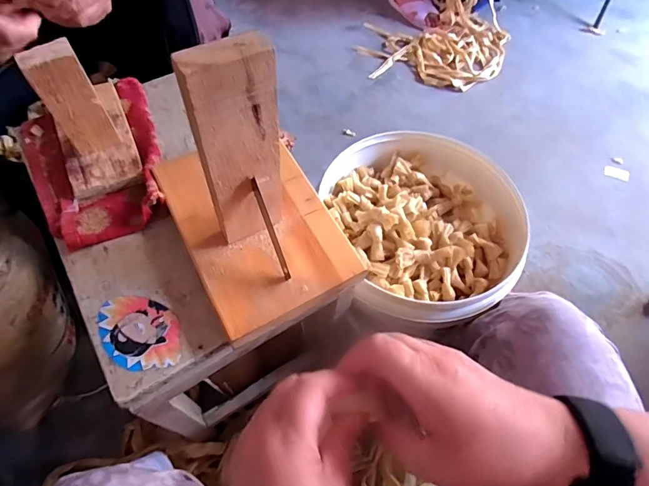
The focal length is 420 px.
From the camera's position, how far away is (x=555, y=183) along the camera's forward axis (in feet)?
3.352

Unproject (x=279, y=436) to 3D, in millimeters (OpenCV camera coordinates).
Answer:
(-26, 112, 241)

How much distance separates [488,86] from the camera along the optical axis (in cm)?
118.3

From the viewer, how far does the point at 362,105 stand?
1134mm

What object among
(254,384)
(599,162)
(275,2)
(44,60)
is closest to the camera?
(44,60)

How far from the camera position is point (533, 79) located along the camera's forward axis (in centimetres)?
119.6

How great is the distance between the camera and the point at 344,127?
1.092m

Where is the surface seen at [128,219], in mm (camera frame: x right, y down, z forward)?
(-199, -24, 422)

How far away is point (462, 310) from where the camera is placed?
1.721 feet

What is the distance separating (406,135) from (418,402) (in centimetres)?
48.7

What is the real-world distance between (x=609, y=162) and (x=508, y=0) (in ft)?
2.246

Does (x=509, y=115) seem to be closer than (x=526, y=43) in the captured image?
Yes

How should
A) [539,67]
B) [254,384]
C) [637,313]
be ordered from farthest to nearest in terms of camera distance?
[539,67]
[637,313]
[254,384]

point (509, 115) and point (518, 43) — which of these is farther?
point (518, 43)

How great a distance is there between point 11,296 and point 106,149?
0.285 metres

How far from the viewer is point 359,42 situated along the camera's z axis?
1.273 metres

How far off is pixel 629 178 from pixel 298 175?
1.003m

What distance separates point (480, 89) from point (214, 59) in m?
1.122

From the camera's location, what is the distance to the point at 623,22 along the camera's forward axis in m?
1.319

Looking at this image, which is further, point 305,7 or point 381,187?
point 305,7

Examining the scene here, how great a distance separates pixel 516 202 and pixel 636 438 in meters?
0.407

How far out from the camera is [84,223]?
40.8 centimetres

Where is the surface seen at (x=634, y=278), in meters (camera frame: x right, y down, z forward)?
(0.674, 0.078, 0.903)
